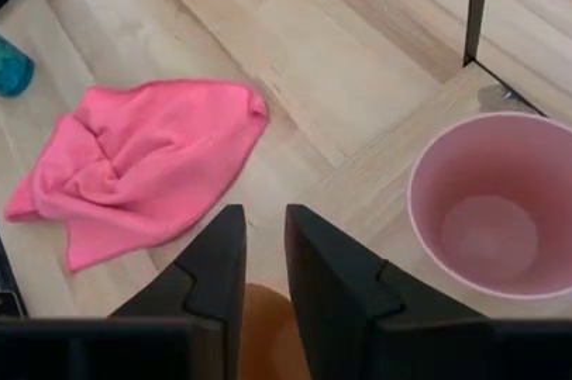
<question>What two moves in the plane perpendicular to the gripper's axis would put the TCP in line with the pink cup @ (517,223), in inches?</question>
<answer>right by 6.6 inches and down by 3.5 inches</answer>
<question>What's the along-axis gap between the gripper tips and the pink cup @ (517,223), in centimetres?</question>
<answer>around 15.1 centimetres</answer>
